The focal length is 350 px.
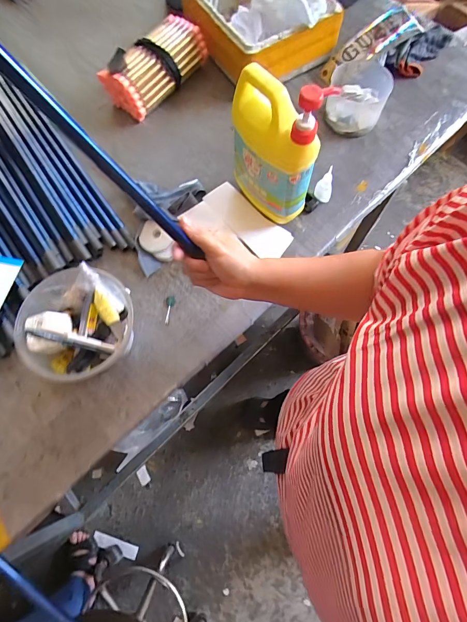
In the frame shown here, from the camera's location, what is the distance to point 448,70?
79.2cm

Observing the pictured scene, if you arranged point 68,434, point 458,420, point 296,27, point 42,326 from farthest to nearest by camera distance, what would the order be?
point 296,27 → point 68,434 → point 42,326 → point 458,420

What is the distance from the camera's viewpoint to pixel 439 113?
728 millimetres

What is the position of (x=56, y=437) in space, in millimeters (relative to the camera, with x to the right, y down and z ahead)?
(-275, 196, 539)

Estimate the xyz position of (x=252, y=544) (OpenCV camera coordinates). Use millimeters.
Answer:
(66, 794, 1185)

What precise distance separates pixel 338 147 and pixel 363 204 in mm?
144

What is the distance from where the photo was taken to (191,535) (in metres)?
1.196

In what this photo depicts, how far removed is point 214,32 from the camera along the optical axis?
736 millimetres

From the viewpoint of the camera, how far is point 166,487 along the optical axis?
48.89 inches

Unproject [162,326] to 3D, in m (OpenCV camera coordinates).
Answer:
(-0.119, 0.027, 0.587)

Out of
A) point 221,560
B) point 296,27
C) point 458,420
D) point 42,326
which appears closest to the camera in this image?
point 458,420

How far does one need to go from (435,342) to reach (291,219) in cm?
44.9

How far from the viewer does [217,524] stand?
119.6 centimetres

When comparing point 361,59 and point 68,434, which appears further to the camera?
point 361,59

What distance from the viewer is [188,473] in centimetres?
124.6

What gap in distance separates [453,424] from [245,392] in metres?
1.179

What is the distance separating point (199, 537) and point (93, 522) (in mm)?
367

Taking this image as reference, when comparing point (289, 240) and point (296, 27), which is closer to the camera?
point (289, 240)

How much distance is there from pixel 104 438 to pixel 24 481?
13.1cm

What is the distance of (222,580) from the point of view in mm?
1150

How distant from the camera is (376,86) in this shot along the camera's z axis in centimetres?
70.2

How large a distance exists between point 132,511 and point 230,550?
0.361 m
